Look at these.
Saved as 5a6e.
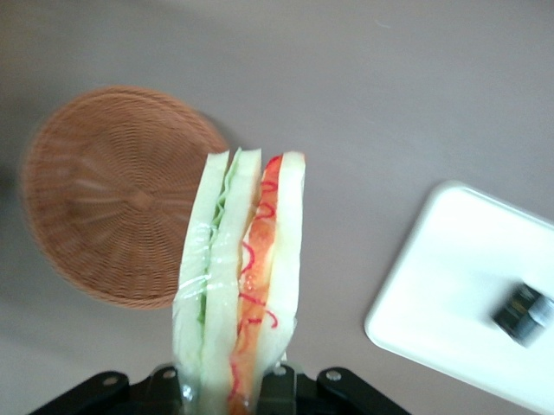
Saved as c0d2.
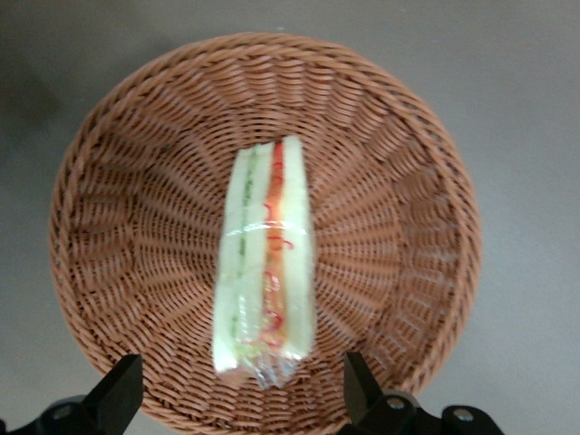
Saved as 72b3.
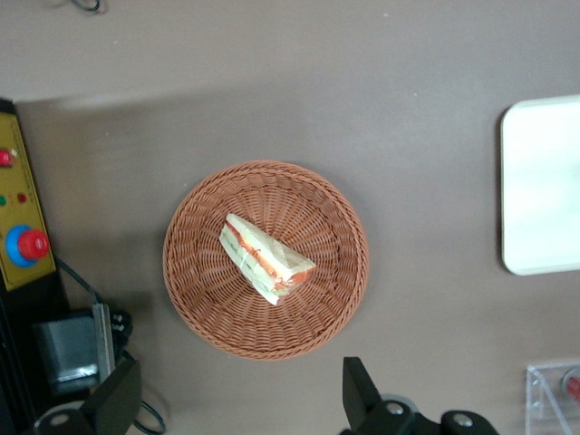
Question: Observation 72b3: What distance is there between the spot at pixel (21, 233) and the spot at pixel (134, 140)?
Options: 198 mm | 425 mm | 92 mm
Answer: 198 mm

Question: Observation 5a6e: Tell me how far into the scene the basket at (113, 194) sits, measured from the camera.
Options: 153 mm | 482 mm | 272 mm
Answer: 482 mm

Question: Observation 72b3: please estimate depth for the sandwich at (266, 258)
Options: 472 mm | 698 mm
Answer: 472 mm

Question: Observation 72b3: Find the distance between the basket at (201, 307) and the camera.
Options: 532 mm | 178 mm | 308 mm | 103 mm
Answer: 532 mm

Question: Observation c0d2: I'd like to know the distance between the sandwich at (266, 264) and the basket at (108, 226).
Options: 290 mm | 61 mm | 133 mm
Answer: 133 mm

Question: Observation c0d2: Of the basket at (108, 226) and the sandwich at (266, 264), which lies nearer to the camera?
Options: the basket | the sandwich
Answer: the sandwich

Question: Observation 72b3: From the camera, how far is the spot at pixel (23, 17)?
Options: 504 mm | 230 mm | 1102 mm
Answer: 504 mm

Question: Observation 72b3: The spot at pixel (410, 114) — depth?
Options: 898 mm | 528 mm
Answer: 528 mm

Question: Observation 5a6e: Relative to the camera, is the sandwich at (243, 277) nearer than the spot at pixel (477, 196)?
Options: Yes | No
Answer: Yes

